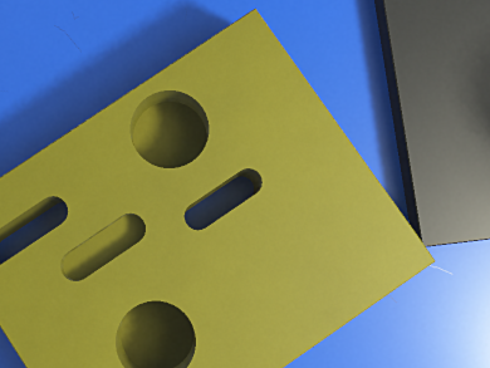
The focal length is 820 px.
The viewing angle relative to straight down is 7°.
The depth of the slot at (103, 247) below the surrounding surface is 0.9 cm.
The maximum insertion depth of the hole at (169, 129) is 2.6 cm.
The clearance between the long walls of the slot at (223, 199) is 1.2 cm.
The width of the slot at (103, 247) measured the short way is 1.3 cm.
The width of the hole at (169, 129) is 3.4 cm.
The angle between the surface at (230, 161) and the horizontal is 0°.
